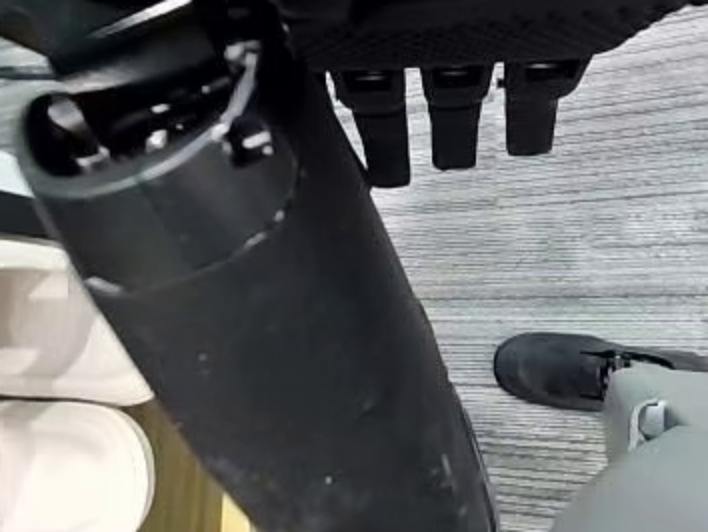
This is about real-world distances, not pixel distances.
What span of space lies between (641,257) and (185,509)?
486 mm

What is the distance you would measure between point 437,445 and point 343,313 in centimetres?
2.4

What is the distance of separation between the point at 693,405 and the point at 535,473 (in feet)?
1.020

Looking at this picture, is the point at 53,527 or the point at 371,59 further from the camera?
the point at 53,527

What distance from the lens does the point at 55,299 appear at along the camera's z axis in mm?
394

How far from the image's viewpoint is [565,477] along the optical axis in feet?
1.829

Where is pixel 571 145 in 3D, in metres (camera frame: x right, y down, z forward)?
(0.218, -0.122, 0.588)

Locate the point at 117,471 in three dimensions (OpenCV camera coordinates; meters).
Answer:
(-0.134, 0.115, 0.361)

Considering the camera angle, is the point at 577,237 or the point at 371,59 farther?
the point at 577,237

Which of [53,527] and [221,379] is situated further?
[53,527]

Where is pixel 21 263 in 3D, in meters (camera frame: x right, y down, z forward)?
(-0.207, -0.003, 0.389)

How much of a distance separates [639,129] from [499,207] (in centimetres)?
15.4

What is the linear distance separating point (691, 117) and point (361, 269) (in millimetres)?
600

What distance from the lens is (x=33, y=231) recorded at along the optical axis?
0.332m

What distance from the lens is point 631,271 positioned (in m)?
0.554

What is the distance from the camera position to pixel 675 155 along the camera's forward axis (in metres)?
0.552

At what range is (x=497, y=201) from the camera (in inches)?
24.02

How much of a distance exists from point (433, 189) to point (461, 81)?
0.534m

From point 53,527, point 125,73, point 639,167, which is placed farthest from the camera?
point 639,167

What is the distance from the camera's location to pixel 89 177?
0.051m

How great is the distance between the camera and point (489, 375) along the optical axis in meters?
0.594

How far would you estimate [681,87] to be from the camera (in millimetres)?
557

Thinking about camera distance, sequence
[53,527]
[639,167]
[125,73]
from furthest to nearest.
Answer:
[639,167] > [53,527] > [125,73]
